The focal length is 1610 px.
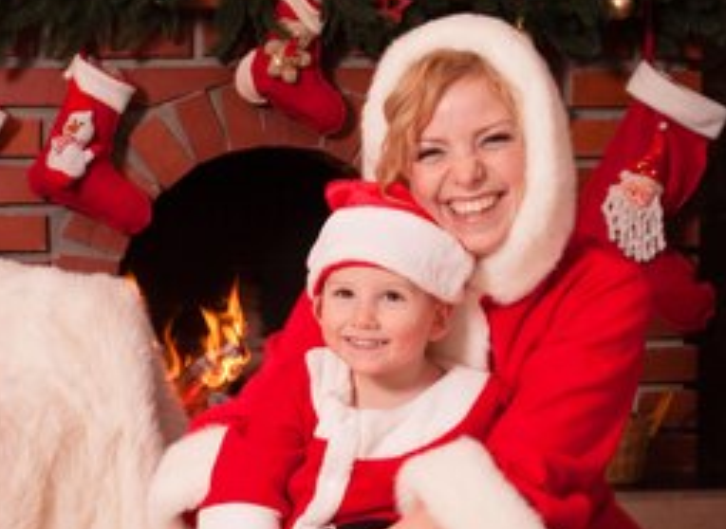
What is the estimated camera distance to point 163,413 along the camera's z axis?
7.71 ft

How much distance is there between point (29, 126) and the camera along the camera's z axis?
10.3 ft

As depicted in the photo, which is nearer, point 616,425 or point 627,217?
point 616,425

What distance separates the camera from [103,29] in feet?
10.1

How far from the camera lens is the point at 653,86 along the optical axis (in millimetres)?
3200

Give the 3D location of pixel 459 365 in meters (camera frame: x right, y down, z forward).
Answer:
(0.12, 0.13, 2.02)

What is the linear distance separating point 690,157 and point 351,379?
147cm

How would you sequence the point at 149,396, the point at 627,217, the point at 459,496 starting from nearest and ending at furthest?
the point at 459,496 → the point at 149,396 → the point at 627,217

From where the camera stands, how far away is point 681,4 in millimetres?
3241

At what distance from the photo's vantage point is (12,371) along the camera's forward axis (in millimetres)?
2249

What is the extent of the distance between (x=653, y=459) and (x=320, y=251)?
64.7 inches

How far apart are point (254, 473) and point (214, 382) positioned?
1.38m

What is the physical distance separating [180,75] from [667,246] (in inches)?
41.3

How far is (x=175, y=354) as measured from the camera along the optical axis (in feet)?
11.8

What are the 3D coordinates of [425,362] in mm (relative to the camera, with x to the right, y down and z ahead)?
(79, 124, 2019)

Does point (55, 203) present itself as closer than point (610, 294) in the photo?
No

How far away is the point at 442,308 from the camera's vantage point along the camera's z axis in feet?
6.40

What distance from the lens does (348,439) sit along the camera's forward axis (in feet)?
6.35

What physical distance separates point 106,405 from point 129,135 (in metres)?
1.05

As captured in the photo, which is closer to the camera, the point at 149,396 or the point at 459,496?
the point at 459,496

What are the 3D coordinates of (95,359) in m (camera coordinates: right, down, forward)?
(-0.38, 0.13, 2.26)

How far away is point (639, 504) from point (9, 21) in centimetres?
151

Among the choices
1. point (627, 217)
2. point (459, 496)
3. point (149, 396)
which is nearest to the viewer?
point (459, 496)
